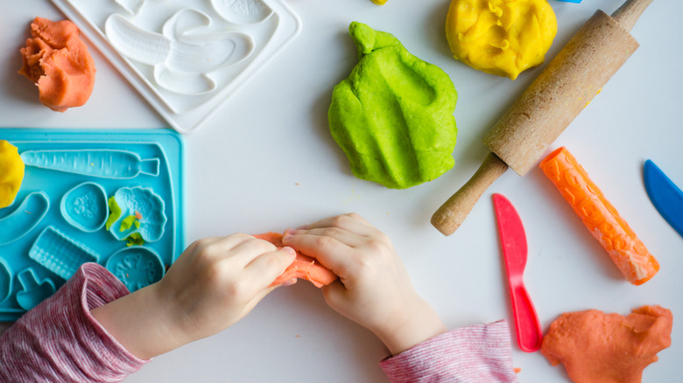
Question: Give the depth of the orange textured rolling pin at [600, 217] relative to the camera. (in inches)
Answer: 19.7 in.

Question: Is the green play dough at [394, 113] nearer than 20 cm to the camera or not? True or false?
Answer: False.

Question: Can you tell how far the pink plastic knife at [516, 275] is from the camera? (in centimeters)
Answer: 52.0 cm.

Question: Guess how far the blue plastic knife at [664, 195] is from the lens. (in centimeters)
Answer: 51.7 cm.

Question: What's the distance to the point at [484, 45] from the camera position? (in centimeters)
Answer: 49.0 cm.

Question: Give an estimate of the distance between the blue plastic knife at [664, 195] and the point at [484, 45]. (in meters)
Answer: 0.177 m.

